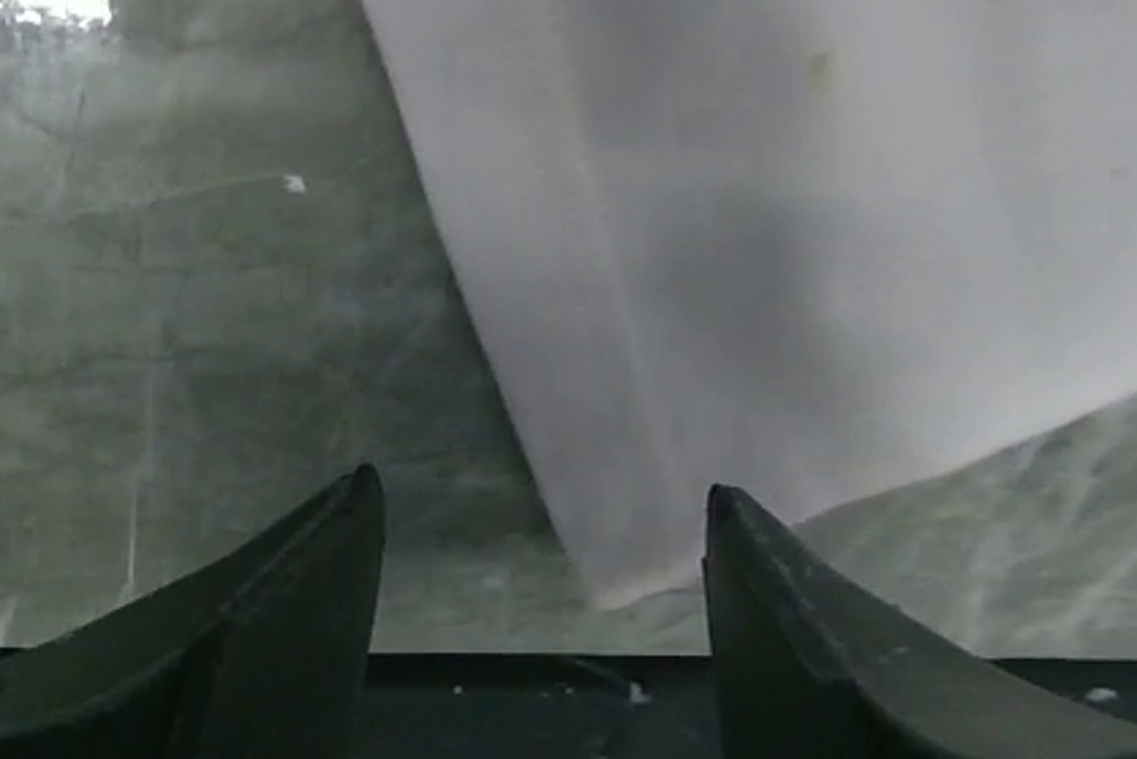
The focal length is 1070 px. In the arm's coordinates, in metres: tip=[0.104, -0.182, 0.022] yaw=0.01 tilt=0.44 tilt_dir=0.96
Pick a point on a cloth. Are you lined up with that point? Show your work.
Cloth: at (893, 91)
Where the gripper would land: (519, 444)
Gap right in the image: about 0.053 m
Gap up in the image: about 0.051 m
Image right, in the arm's axes = (cos(yaw), sin(yaw)) = (cos(0.01), sin(0.01)) = (1.000, 0.010)
Image up, in the arm's axes = (-sin(yaw), cos(yaw)) = (-0.010, 1.000)
Move = gap right * image right + gap up * image up = 0.053 * (1.000, 0.010) + 0.051 * (-0.010, 1.000) = (0.052, 0.052) m
New position = tip + move = (0.104, -0.182) + (0.052, 0.052) = (0.156, -0.130) m
Length of the move = sqrt(0.052^2 + 0.052^2) = 0.074 m
Lined up (within 0.02 m)? 0.074 >= 0.02, so no
